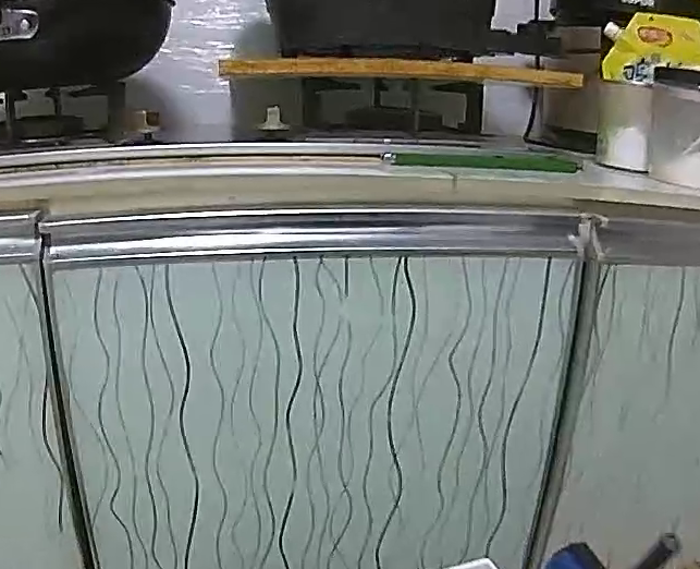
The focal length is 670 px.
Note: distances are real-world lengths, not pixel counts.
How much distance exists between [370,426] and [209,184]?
0.246m

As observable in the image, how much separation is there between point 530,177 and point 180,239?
0.293m

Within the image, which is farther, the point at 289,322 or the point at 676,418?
the point at 676,418

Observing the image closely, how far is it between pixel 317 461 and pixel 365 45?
44.5 cm

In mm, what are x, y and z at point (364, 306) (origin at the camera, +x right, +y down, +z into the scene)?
(11, 18, 541)

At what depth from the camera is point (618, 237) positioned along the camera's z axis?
21.47 inches

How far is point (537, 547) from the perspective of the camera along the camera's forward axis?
24.90 inches

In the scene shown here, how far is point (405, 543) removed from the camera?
0.614m

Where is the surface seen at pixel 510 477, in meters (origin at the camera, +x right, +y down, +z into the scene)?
(0.156, 0.180, 0.610)

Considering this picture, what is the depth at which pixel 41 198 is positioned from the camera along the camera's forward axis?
48.5cm

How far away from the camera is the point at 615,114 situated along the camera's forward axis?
2.269 ft

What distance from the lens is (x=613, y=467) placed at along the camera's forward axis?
61.2 centimetres

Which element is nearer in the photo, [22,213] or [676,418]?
[22,213]

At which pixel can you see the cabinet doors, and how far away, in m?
(298, 415), 0.560 m

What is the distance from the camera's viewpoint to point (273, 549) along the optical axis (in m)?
0.595

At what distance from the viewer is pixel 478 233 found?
1.765 feet

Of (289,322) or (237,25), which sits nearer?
(289,322)

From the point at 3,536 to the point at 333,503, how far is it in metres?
0.322
